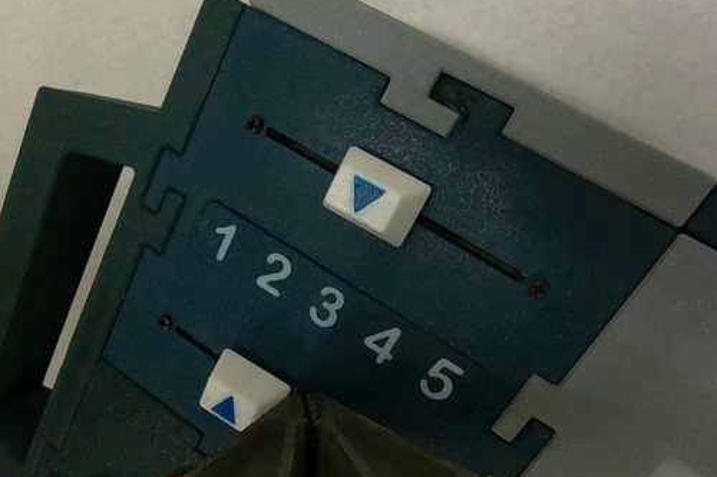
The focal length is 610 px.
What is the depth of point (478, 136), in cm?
12.2
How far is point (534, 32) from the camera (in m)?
0.188
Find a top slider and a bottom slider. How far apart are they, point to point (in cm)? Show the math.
Top slider: pixel (373, 198), depth: about 11.7 cm
Bottom slider: pixel (245, 391), depth: about 14.4 cm
Difference in the image plane: about 4.8 cm
Depth difference = 14.4 - 11.7 = 2.7 cm
Straight-line distance = sqrt(difference in the image plane^2 + depth difference^2) = sqrt(4.8^2 + 2.7^2) = 5.5 cm
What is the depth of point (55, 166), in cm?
16.6
